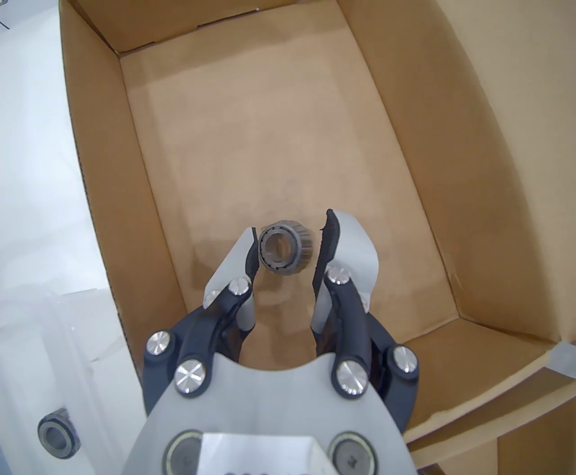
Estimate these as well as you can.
Is the white sticker @ (258, 454) farther from the camera than the bearing @ (285, 248)? -> No
Hey, which is nearer the camera, pixel (371, 401) or pixel (58, 109)? Answer in a sentence. -> Pixel (371, 401) is closer to the camera.
Tell me the distance from the camera to pixel (259, 48). Use centimeters. Tell me briefly. -> About 17.1 centimeters.
Of pixel (484, 51) and pixel (66, 213), which sits deeper in the scene? Answer in a sentence. -> The more distant is pixel (66, 213).
What distance is pixel (241, 94) from the camera at in centimeters? Tell me briefly. -> 16.8 centimeters, roughly.
Tell me the distance from the camera to pixel (230, 152). Use centimeters. Answer in a sentence. -> I'd estimate 16.5 centimeters.
